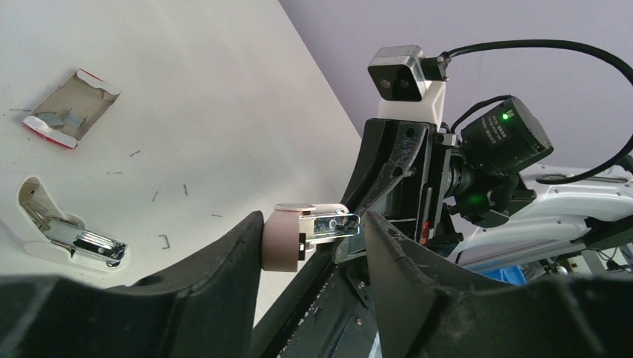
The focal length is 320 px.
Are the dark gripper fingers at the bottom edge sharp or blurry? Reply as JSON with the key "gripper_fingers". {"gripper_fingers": "blurry"}
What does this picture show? A robot's wrist camera looks down on a white table with two white and metal stapler-like objects, a small cardboard box and scattered staples, with another robot arm on the right.
Guess how far the white stapler at (75, 239) is from the lens. A rough figure will do. Answer in a sentence. The camera depth at the white stapler at (75, 239) is 9 inches.
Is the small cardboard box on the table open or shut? The small cardboard box is open.
